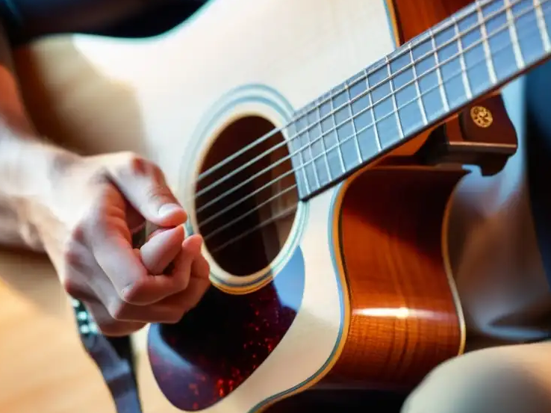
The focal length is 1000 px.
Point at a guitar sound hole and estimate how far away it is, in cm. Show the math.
Location: (246, 197)
Endpoints: (240, 275), (252, 116)
Size in the image = sqrt((252 - 240)^2 + (275 - 116)^2) = 159 px
True size: about 10.0 cm
Distance = focal length * true size / size in the image = 1000 * 10.0 / 159 = 62.9 cm
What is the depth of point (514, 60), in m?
0.454
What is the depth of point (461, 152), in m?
0.541
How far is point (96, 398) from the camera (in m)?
0.625
